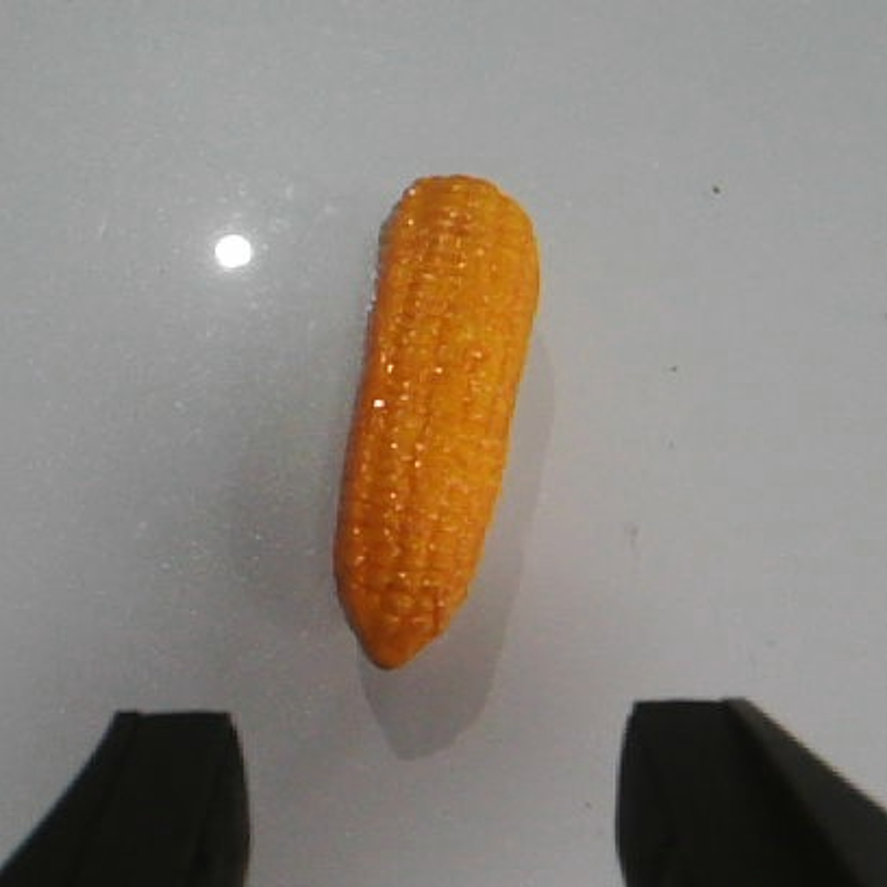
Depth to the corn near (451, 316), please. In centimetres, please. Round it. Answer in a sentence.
Looking through the camera, the corn near (451, 316) is about 28 centimetres away.

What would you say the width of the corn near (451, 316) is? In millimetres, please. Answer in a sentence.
The corn near (451, 316) is approximately 40 millimetres in width.

